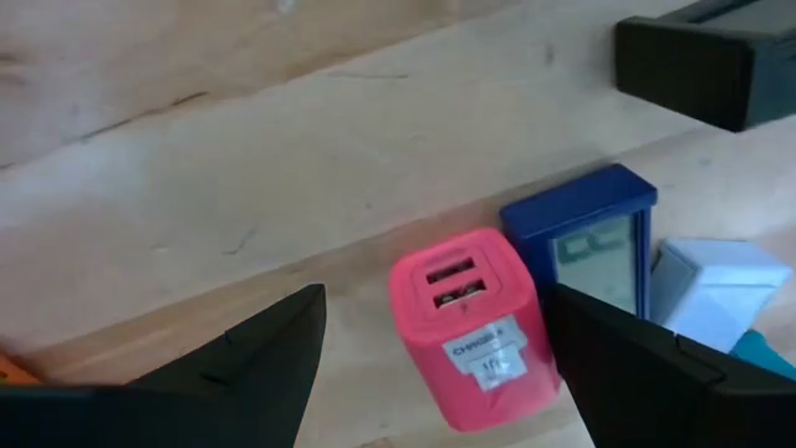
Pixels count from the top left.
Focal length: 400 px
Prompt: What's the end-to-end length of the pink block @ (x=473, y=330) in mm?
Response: I'd put the pink block @ (x=473, y=330) at 47 millimeters.

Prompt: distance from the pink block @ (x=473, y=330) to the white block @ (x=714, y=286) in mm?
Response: Estimated: 80 millimeters.

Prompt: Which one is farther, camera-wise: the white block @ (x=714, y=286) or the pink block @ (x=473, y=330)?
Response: I'd go with the white block.

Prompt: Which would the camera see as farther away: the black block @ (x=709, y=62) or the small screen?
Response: The small screen, it's more distant.

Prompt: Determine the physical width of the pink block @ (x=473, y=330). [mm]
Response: Roughly 29 millimeters.

